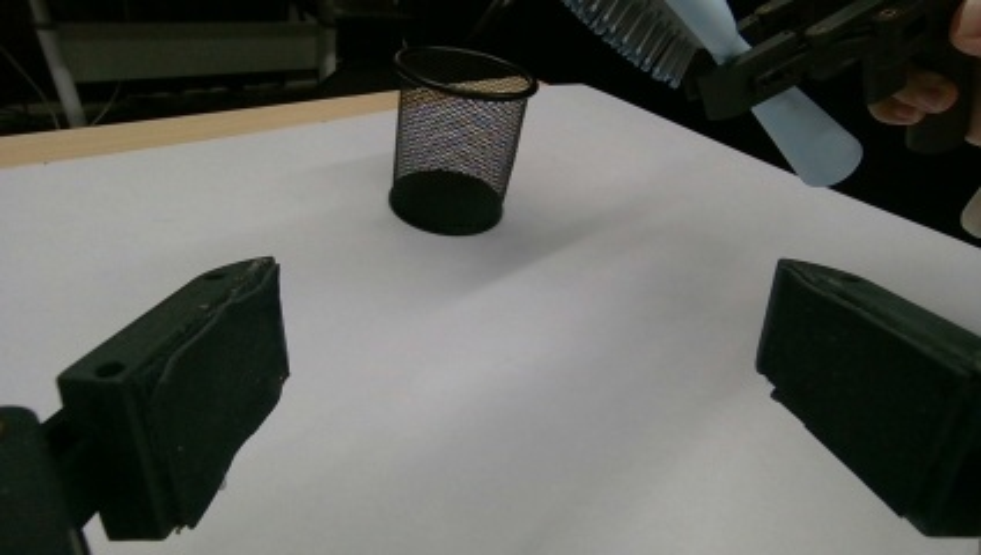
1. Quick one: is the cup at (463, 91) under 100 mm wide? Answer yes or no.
yes
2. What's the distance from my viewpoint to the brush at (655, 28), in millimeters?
about 202 mm
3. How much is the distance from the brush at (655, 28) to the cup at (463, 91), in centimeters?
about 11.1 cm
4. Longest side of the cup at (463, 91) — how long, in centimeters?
about 12.8 cm
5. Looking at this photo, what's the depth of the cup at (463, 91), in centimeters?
about 27.7 cm
